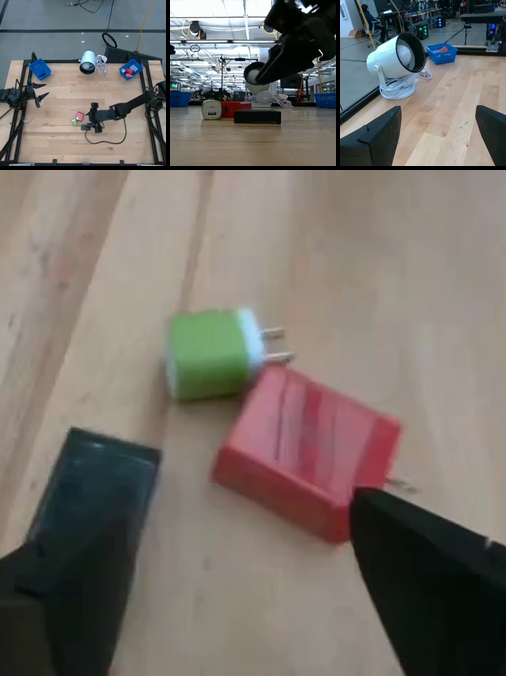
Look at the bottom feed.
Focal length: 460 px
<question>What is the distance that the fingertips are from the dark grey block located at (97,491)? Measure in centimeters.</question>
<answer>6.0 centimeters.</answer>
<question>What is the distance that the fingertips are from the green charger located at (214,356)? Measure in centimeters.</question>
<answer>7.3 centimeters.</answer>
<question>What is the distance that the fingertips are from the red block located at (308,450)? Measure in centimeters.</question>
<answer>5.3 centimeters.</answer>
